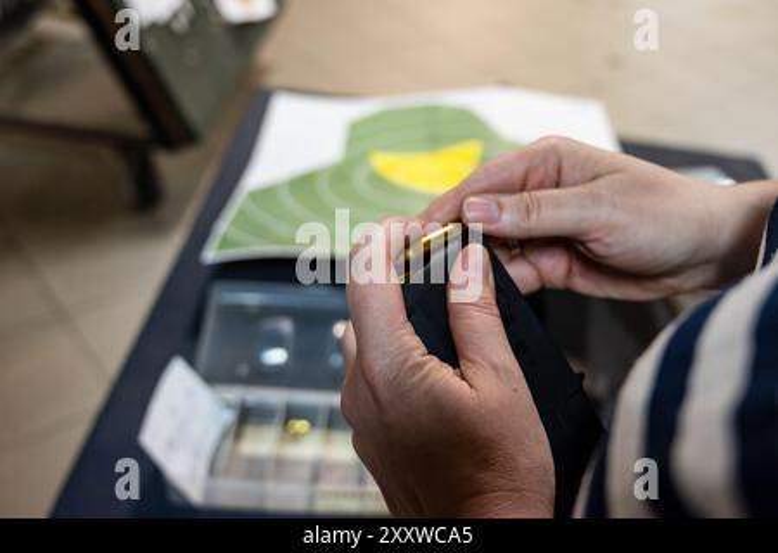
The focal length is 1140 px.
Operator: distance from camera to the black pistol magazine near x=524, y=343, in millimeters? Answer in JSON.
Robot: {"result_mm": 515}
